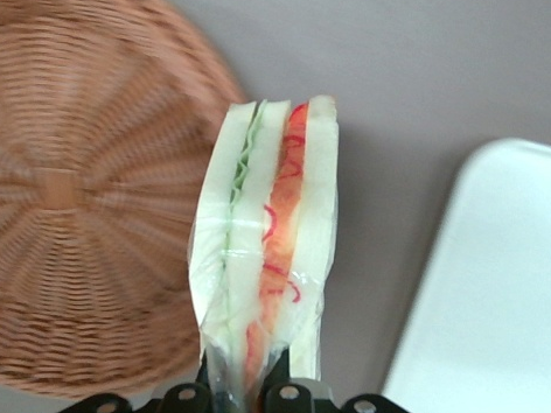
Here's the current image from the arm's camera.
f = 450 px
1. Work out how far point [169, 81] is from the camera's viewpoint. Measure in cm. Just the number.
29.0
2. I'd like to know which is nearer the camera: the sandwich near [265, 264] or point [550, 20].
sandwich near [265, 264]
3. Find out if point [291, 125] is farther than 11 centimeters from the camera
Yes.
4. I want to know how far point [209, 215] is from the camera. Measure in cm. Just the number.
14.8
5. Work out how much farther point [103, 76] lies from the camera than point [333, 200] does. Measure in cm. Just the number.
14.5
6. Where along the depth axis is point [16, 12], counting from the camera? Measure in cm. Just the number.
28.1
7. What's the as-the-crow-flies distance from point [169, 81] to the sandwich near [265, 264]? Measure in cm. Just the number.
19.1
